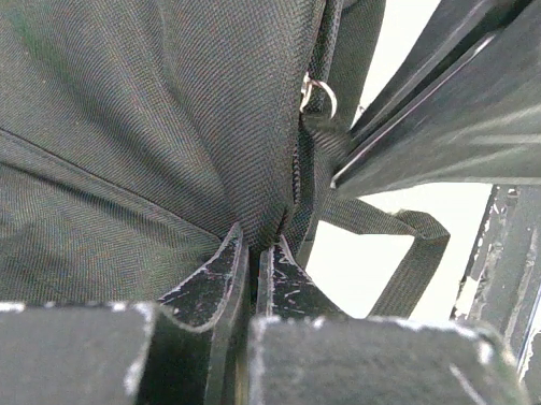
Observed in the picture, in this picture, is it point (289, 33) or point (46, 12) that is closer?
point (289, 33)

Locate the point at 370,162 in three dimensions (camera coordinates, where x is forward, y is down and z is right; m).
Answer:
(0.122, -0.012, 0.029)

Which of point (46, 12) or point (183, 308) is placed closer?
point (183, 308)

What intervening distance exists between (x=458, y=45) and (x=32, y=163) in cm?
19.1

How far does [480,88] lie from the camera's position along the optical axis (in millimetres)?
91

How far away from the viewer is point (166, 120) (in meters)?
0.17

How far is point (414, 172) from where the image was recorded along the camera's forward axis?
0.12 metres

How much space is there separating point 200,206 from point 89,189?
0.182 ft

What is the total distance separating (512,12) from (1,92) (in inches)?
8.69

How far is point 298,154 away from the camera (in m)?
0.12

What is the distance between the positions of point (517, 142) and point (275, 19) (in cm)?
7.0

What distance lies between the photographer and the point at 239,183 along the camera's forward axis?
0.12m

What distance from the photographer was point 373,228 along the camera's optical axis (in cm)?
30.6

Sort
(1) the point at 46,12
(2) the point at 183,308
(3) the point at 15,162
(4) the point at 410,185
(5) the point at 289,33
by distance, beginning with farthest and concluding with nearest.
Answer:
(3) the point at 15,162 > (1) the point at 46,12 > (4) the point at 410,185 > (5) the point at 289,33 > (2) the point at 183,308

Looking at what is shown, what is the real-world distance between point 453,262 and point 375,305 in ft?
0.23

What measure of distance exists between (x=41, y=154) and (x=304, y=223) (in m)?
0.14

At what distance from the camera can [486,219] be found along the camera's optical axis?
1.062ft

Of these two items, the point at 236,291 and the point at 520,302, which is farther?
the point at 520,302

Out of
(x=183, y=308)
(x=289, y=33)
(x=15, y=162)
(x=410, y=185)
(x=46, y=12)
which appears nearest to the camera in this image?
(x=183, y=308)

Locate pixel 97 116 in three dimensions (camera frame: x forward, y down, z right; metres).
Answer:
(0.185, -0.038, -0.076)

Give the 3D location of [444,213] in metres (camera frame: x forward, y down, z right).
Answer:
(0.320, 0.008, 0.134)

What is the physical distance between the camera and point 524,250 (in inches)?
12.85

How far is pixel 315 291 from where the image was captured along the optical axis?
8.8 centimetres
